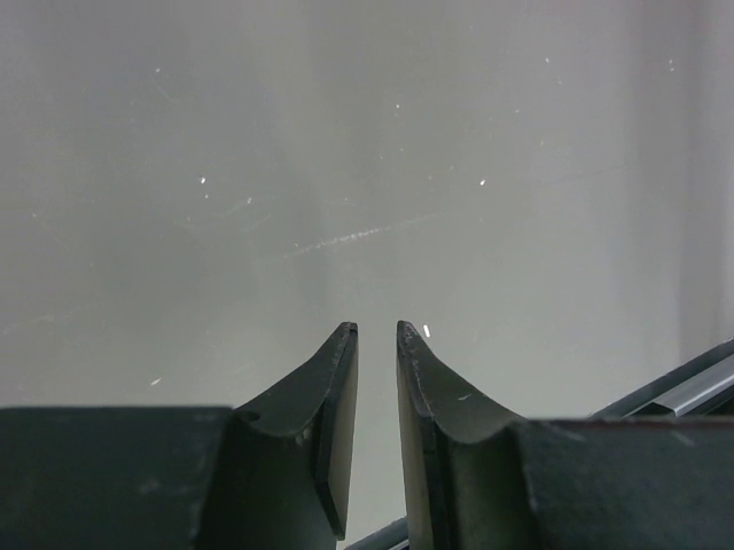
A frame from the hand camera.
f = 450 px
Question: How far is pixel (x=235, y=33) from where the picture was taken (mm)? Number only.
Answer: 185

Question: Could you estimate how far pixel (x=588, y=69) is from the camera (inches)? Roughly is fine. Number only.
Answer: 10

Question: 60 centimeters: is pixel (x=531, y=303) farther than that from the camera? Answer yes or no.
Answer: No.

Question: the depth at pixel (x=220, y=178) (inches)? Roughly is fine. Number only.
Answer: 8

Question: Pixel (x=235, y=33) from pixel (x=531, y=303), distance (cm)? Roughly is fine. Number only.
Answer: 22

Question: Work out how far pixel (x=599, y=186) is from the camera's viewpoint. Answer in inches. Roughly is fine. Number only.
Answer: 11

